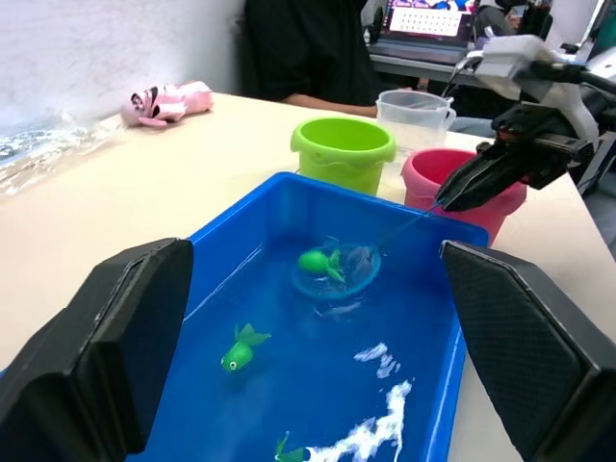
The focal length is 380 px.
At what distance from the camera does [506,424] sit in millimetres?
73

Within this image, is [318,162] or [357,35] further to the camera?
[357,35]

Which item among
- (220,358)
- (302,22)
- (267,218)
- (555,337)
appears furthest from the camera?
(302,22)

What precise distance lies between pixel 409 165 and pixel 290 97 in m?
0.741

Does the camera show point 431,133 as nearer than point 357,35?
Yes

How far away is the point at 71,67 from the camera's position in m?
0.635

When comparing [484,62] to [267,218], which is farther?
[267,218]

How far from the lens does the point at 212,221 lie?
0.286 meters

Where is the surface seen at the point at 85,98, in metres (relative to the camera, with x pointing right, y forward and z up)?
(-0.390, 0.673, 0.236)

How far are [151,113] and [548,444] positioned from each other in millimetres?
714

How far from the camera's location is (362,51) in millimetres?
1047

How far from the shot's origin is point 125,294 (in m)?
0.064

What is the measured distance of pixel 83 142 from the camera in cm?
57.2

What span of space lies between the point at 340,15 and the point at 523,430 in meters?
1.114

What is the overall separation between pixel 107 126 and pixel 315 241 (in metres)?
0.452

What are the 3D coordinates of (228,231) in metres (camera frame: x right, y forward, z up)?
(-0.059, 0.297, -0.001)

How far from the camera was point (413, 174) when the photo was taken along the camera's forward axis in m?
0.323

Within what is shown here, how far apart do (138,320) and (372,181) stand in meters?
0.363

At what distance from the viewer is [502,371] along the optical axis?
73 mm

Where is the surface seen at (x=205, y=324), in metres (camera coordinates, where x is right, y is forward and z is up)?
(-0.075, 0.288, -0.072)

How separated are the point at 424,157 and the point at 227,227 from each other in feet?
0.703

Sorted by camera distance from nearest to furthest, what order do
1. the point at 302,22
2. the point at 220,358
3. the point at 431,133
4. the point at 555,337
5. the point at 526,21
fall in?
1. the point at 555,337
2. the point at 220,358
3. the point at 431,133
4. the point at 302,22
5. the point at 526,21

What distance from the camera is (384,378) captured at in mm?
253
